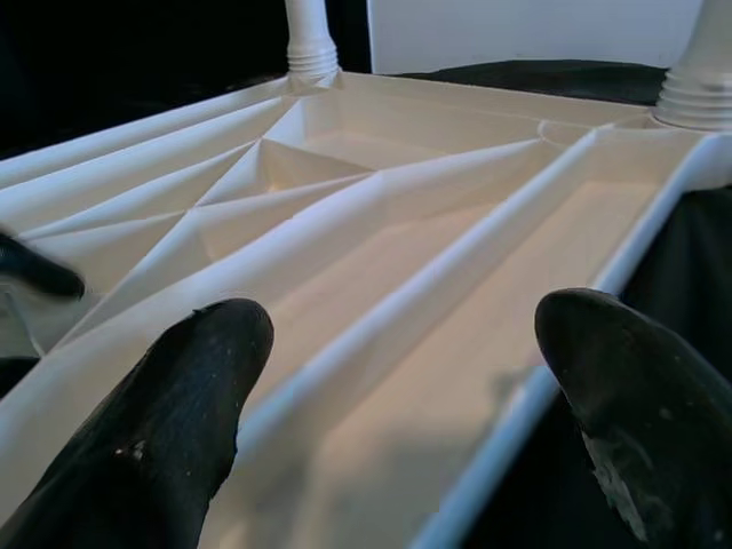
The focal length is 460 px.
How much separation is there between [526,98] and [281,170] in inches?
6.21

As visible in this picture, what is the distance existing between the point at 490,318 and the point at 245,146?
21.5 centimetres

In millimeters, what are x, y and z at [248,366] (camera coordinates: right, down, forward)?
(-23, 19, 92)

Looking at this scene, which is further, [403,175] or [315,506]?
[403,175]

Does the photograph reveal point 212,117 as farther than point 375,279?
Yes

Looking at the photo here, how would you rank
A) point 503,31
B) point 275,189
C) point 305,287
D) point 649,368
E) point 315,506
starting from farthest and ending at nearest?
1. point 503,31
2. point 275,189
3. point 305,287
4. point 315,506
5. point 649,368

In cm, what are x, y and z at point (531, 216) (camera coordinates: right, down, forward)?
(7.5, -2.4, 20.7)

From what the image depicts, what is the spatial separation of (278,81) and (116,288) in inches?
10.63

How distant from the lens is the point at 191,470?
66 mm

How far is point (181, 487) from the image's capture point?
64mm

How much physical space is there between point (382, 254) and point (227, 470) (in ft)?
0.450

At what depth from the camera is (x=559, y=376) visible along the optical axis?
0.095 m

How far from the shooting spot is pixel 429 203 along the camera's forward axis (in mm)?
232

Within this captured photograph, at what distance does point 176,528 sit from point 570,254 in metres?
0.172

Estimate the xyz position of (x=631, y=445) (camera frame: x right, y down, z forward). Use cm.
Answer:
(4.2, 2.8, 7.2)

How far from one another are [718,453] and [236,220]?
0.200 m

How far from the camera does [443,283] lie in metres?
0.170

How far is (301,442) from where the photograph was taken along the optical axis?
126 millimetres

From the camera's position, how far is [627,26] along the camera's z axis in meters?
0.453

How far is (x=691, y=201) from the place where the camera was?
212 millimetres

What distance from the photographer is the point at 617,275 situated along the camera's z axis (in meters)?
0.167

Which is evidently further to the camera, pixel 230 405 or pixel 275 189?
pixel 275 189

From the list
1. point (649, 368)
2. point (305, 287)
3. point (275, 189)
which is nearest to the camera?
point (649, 368)
